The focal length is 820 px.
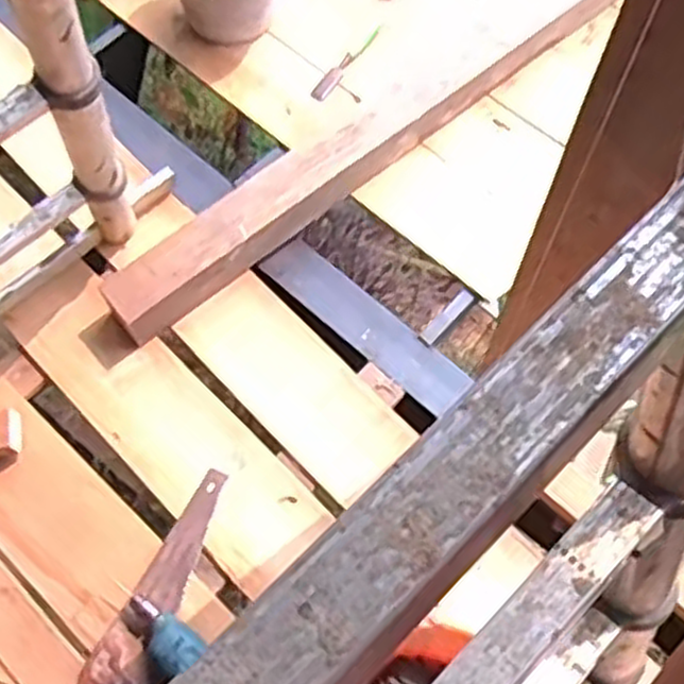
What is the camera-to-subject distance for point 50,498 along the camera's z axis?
137.8cm

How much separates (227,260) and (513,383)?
1.242m

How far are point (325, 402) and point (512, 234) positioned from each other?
1.703 feet

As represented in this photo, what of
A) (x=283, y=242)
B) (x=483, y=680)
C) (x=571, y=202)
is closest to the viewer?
(x=483, y=680)

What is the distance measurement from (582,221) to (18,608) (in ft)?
3.481

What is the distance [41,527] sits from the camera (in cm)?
136.0

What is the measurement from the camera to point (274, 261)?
1.575m

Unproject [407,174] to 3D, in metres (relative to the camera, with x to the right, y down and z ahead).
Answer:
(0.131, -0.336, 1.656)

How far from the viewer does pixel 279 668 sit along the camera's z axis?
0.253m

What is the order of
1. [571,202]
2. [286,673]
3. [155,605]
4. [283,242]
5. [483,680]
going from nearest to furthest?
[286,673] → [483,680] → [571,202] → [155,605] → [283,242]

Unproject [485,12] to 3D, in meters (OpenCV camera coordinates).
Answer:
(0.320, -0.733, 1.833)

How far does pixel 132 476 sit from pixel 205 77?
0.925 m

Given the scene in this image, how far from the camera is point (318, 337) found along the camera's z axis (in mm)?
1504

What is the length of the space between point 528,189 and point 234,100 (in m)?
0.635

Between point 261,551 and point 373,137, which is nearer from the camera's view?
point 261,551

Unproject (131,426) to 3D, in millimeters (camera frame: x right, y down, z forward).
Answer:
(-366, 146, 1428)

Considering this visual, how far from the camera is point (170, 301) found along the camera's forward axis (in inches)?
57.56

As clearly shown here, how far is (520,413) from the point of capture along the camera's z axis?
0.289m

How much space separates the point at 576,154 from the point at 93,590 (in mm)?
1008

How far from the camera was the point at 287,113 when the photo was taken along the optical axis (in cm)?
169.7

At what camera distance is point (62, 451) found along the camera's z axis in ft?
4.624

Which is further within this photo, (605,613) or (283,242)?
(283,242)

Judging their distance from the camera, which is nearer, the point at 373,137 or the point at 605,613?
the point at 605,613
